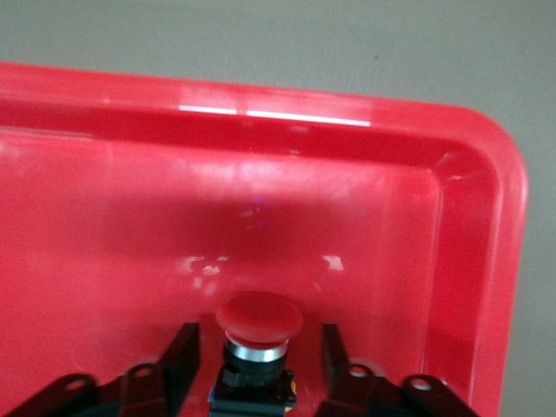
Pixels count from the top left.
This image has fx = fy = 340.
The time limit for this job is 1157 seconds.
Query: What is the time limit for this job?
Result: 1157 seconds
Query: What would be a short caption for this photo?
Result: Red button in a red tray
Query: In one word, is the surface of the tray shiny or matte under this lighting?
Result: Shiny
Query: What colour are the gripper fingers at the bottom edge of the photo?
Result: Black
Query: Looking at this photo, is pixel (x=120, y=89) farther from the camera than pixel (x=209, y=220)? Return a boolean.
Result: false
